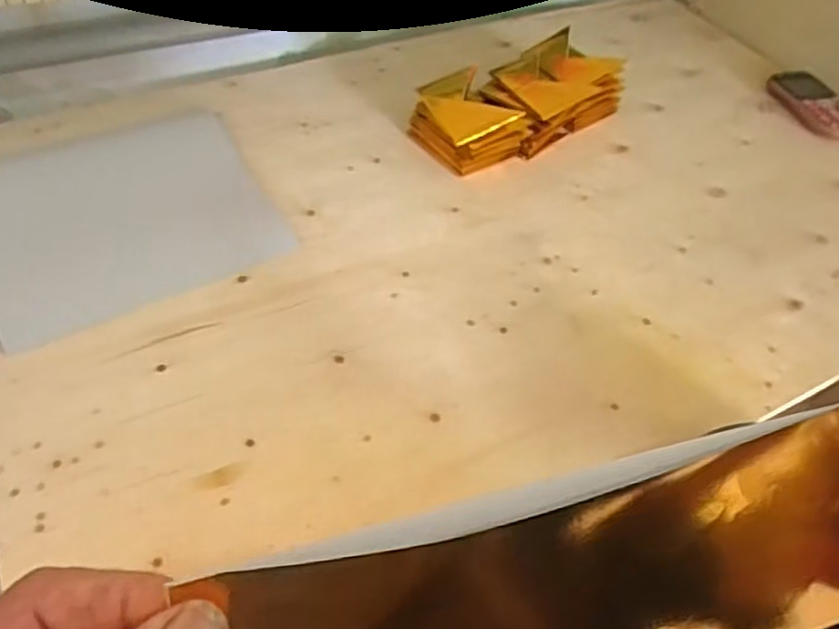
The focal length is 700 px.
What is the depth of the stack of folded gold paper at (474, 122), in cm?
72.9
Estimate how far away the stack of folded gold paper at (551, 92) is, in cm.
78.1
